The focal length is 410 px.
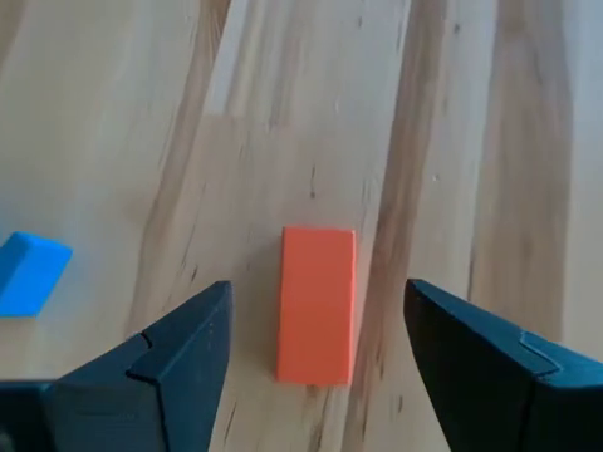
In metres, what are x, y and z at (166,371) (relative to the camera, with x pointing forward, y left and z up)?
(0.061, 0.021, -0.022)

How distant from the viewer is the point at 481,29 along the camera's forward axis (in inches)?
8.28

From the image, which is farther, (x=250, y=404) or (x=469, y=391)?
(x=250, y=404)

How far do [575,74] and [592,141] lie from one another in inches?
1.41

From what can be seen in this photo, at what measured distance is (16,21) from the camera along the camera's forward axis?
18.6 centimetres

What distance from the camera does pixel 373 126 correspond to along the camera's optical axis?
19.5 centimetres

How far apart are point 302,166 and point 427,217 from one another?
6.2 cm

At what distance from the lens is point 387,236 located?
18.6 cm

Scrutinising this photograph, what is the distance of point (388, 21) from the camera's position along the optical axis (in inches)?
8.10

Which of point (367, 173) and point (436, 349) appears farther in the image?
point (367, 173)

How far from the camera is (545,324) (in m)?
0.19

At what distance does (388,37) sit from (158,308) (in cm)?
16.9

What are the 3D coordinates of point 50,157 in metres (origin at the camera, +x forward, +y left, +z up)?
(0.176, 0.112, 0.031)

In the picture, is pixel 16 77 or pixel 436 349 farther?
pixel 16 77

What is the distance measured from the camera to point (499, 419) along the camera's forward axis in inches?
2.69

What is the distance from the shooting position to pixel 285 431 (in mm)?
167

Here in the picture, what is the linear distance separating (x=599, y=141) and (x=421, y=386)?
0.490ft

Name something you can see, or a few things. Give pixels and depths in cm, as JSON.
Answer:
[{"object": "red-orange block", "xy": [317, 303], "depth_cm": 15.9}]
